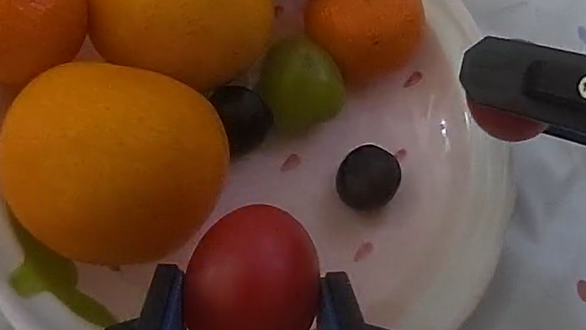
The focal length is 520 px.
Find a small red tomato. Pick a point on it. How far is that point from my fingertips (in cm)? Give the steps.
Where the fingertips would meet: pixel (246, 289), depth ≈ 13.1 cm
Small red tomato: pixel (252, 276), depth ≈ 11.0 cm
Forward = object depth − fingertip depth = 11.0 − 13.1 = -2.1 cm
Right of the fingertips ≈ 0.1 cm
Down from the fingertips ≈ -0.8 cm
Total distance = √(forward² + right² + down²) = √((-2.1)² + 0.1² + (-0.8)²) = 2.2 cm
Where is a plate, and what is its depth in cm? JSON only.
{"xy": [420, 261], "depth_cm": 17.2}
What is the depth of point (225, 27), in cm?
15.2
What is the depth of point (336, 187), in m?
0.181
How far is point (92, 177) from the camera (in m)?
0.120
